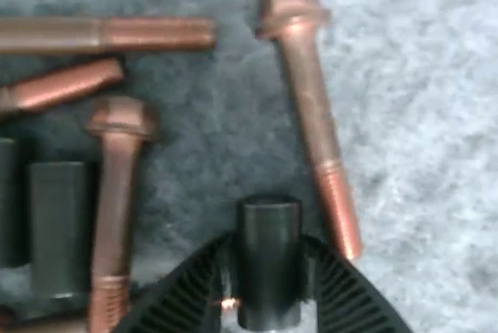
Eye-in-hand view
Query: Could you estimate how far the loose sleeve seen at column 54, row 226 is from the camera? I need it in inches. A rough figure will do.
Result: 4 inches
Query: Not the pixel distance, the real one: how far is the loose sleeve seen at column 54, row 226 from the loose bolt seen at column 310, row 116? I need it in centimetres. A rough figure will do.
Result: 7 centimetres
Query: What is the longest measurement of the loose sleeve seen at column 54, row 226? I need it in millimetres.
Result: 35 millimetres
